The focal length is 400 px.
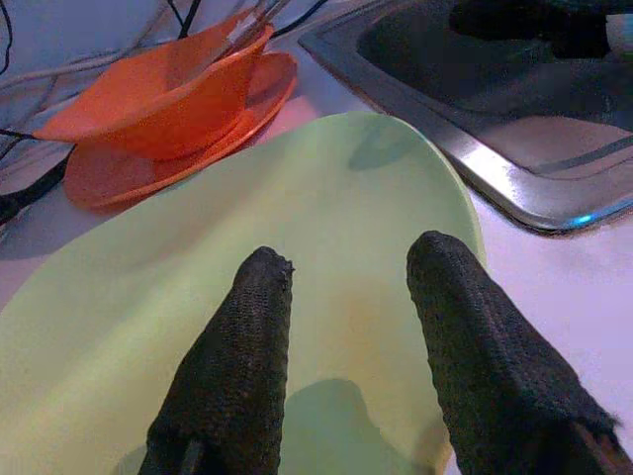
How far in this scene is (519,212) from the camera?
0.162 meters

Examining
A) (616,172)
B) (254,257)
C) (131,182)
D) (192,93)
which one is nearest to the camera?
(254,257)

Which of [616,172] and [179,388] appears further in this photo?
[616,172]

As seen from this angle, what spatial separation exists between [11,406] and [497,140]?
26.4 centimetres

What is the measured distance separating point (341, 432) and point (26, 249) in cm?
31.0

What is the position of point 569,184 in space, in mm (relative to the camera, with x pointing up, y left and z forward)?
(24, -105, 167)

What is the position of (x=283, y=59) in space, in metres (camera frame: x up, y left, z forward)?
(0.168, 0.034, 0.370)

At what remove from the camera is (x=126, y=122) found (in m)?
0.242

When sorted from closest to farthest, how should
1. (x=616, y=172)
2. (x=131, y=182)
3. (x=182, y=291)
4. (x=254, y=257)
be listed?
1. (x=254, y=257)
2. (x=616, y=172)
3. (x=182, y=291)
4. (x=131, y=182)

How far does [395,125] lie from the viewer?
0.663ft

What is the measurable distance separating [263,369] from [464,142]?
0.183 m

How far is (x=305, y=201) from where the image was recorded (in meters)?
0.212

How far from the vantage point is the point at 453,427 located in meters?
0.074

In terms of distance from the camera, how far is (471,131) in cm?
21.9

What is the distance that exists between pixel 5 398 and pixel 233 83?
0.216 metres

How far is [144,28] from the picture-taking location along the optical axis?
0.455 meters

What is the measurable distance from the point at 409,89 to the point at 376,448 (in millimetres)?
241

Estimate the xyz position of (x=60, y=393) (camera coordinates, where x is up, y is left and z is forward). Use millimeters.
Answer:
(-69, 117, 180)

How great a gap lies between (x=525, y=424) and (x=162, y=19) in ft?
1.740

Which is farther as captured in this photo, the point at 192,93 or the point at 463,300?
the point at 192,93

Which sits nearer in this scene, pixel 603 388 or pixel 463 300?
pixel 463 300

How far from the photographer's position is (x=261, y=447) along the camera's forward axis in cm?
6.4

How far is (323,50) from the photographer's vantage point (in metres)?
0.398
